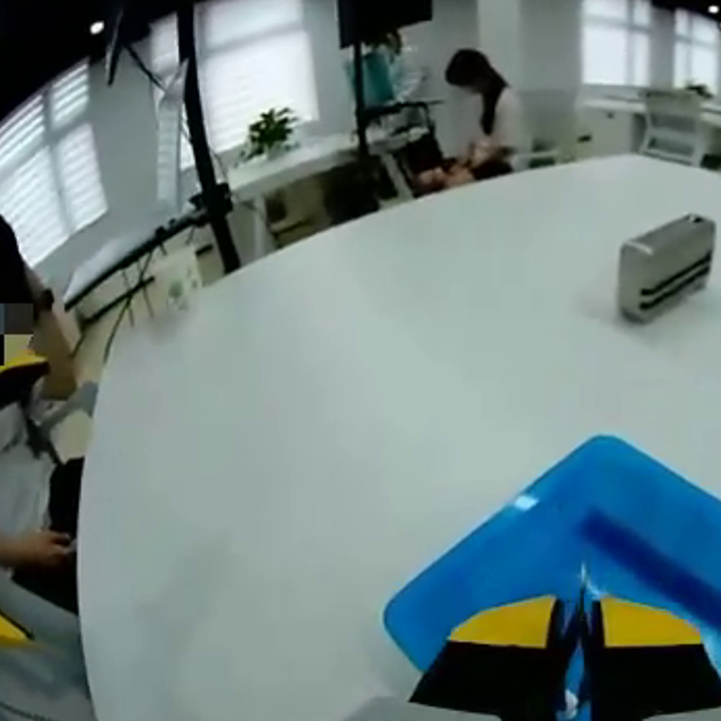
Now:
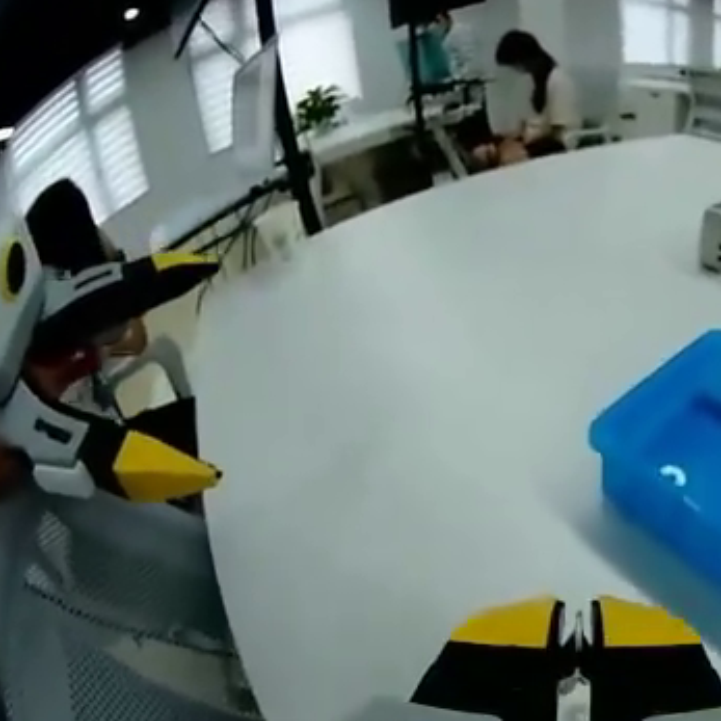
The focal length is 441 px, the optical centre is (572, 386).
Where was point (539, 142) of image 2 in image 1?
[486, 165]
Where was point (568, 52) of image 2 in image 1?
[523, 73]
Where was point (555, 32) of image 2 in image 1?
[512, 52]
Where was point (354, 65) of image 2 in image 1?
[311, 86]
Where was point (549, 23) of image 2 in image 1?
[505, 44]
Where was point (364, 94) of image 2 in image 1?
[320, 116]
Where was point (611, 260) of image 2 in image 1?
[512, 311]
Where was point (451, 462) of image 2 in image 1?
[285, 592]
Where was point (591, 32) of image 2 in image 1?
[549, 52]
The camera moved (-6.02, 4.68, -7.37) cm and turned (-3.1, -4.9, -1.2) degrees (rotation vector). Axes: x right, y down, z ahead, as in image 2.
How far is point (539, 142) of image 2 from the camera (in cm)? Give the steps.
Same point in image 1: (486, 165)
Lens distortion: too large to triangulate
Depth by eye ~ 191.7 cm
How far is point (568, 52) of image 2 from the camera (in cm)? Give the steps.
Same point in image 1: (523, 73)
Lens distortion: too large to triangulate
Depth by eye ~ 308.8 cm
